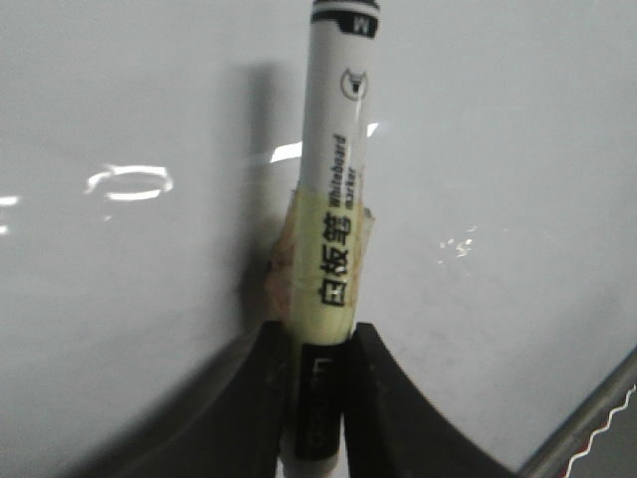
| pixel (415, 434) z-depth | 72 mm |
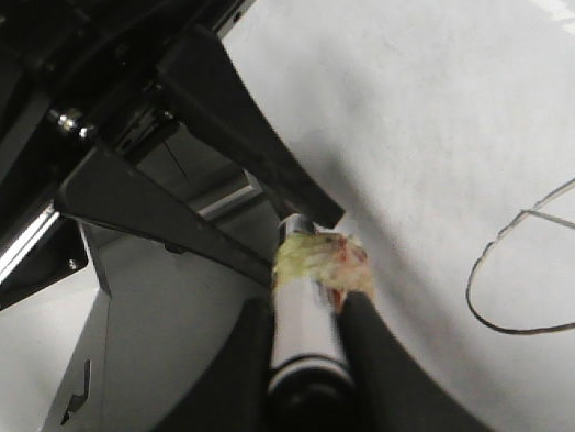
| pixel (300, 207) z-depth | 158 mm |
